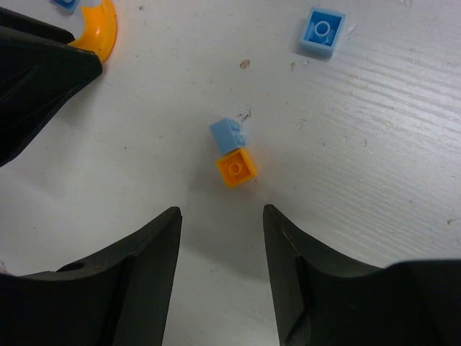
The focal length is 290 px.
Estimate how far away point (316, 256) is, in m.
0.08
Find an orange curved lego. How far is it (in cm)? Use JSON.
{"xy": [98, 36], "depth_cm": 16.0}
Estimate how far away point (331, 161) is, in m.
0.14
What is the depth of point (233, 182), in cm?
14.5
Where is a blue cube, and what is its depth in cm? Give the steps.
Location: (226, 131)
Edges: (221, 119), (234, 149)
Size in the image = √((234 − 221)² + (149 − 119)²) = 33 px
Real size ≈ 1.6 cm
Distance from the camera = focal length × real size / size in the image = 290 × 1.6 / 33 = 14.1 cm
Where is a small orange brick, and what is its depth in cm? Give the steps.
Location: (238, 169)
Edges: (229, 153), (244, 182)
Size in the image = √((244 − 229)² + (182 − 153)²) = 33 px
Real size ≈ 1.6 cm
Distance from the camera = focal length × real size / size in the image = 290 × 1.6 / 33 = 14.1 cm
